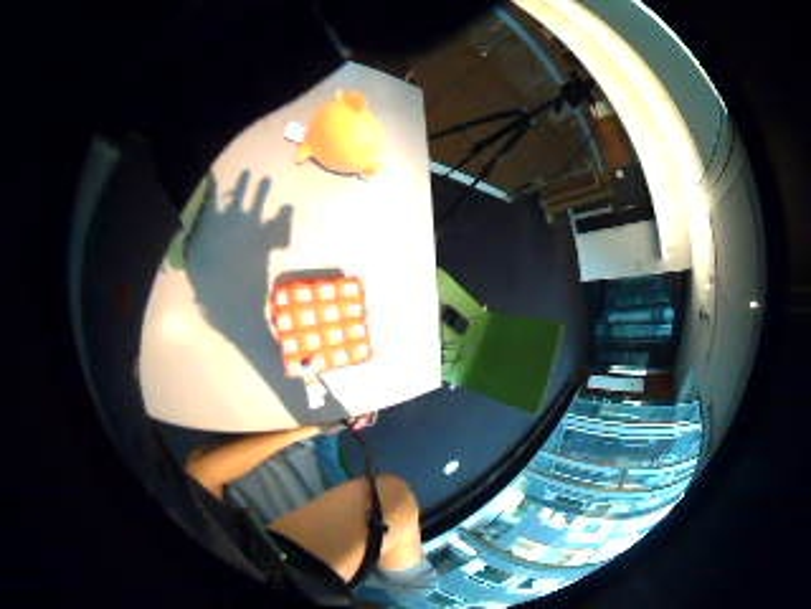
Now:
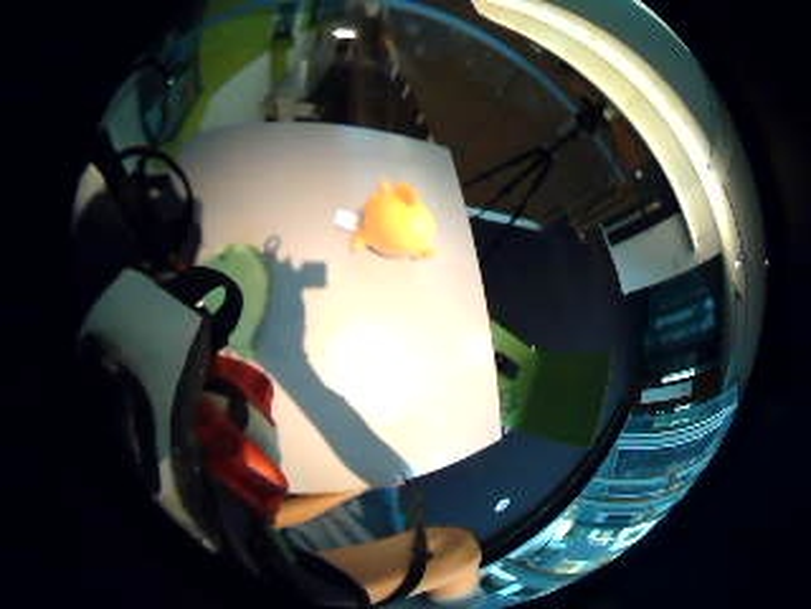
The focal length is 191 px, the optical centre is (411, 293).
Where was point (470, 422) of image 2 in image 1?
[409, 362]
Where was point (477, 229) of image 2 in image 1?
[442, 187]
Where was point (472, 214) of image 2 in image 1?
[440, 172]
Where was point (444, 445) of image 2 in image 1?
[381, 382]
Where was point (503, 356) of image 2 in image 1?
[452, 311]
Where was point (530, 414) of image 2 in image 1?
[477, 373]
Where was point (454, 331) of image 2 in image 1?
[397, 258]
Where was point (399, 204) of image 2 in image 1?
[347, 111]
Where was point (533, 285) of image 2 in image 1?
[492, 251]
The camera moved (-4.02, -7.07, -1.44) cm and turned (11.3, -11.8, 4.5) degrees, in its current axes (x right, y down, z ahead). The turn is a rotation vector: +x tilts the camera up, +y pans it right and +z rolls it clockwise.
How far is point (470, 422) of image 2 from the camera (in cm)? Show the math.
Same point in image 1: (409, 362)
Lens distortion: too large to triangulate
Depth by eye ~ 33.6 cm
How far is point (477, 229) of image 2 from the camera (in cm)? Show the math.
Same point in image 1: (442, 187)
Lens distortion: too large to triangulate
Depth by eye ~ 151.6 cm
